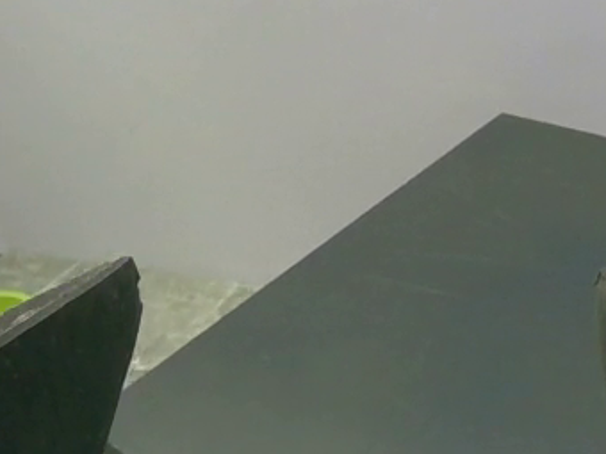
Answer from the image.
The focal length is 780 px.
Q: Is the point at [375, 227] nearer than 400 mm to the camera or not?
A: nope
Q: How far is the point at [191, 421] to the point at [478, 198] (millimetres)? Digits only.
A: 270
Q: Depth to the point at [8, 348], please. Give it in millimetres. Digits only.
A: 106
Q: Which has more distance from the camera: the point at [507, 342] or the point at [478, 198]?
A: point at [478, 198]
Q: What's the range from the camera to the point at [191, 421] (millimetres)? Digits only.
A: 459
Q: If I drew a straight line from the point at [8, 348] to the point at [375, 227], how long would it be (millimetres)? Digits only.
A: 488
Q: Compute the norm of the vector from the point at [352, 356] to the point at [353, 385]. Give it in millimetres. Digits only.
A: 25
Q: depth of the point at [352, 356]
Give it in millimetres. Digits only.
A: 473
